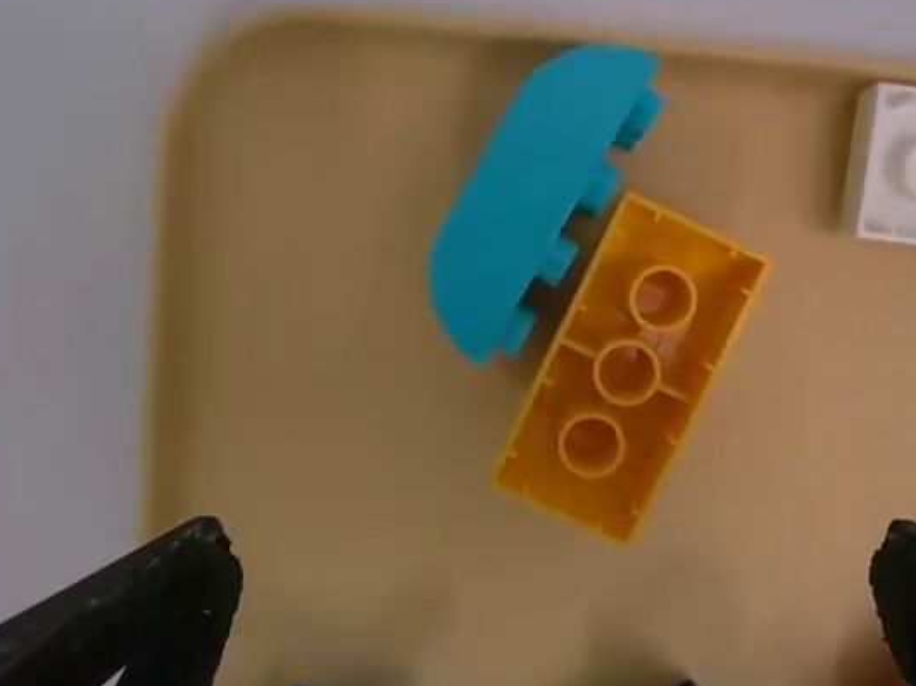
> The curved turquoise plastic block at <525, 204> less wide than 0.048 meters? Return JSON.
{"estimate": true}
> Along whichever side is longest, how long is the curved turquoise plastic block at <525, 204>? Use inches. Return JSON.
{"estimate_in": 2.4}
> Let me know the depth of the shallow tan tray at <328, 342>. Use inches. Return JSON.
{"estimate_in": 6.2}
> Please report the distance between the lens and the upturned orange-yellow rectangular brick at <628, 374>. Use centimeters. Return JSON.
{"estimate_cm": 13.8}
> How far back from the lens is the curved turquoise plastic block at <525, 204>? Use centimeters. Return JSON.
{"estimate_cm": 12.4}
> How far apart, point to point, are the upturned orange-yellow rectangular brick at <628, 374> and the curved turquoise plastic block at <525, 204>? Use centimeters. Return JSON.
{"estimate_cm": 4.1}
